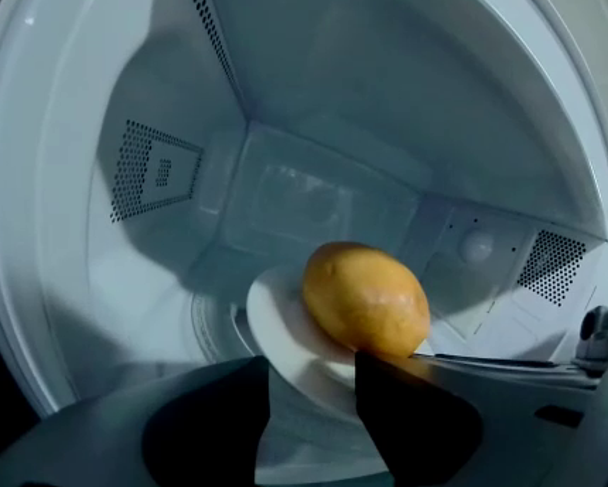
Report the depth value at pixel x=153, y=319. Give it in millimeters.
114 millimeters.

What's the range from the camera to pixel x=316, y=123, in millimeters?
215 millimeters.

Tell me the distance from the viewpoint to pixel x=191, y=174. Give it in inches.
7.6 inches.

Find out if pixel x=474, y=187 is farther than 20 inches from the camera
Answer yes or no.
No.

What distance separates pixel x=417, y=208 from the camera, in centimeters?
31.8 centimeters.

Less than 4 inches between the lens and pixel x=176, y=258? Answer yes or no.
No.

